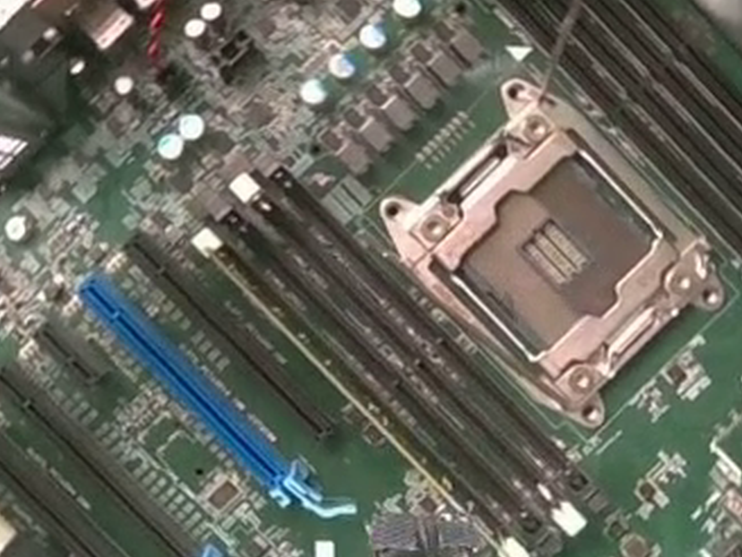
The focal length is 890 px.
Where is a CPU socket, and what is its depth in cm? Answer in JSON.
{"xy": [546, 247], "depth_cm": 29.8}
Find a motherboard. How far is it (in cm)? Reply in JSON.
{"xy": [446, 229], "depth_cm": 29.1}
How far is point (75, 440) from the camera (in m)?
0.29
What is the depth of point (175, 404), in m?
0.30
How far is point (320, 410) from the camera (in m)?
0.30
